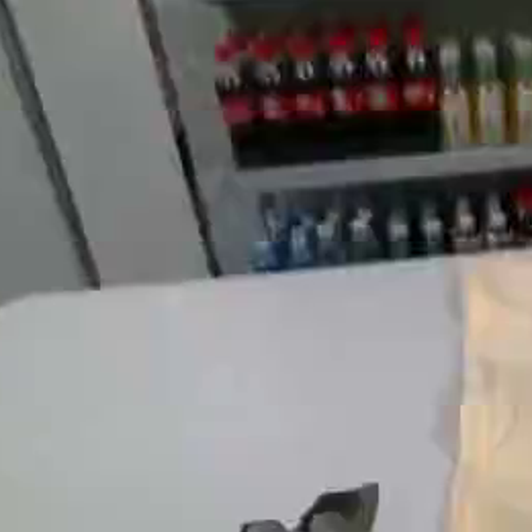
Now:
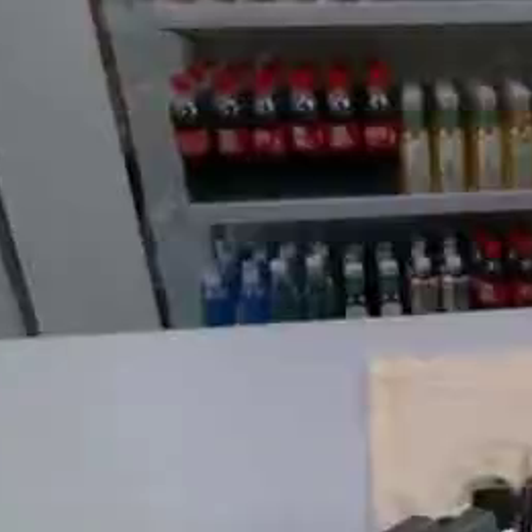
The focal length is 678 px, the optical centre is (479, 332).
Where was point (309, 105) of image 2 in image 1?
[349, 68]
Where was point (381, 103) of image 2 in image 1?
[419, 62]
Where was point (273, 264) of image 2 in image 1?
[320, 230]
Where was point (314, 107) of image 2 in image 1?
[353, 69]
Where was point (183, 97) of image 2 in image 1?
[227, 67]
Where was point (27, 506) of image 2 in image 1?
[82, 434]
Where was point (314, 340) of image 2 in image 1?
[351, 284]
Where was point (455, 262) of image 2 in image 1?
[499, 220]
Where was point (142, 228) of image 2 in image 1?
[194, 199]
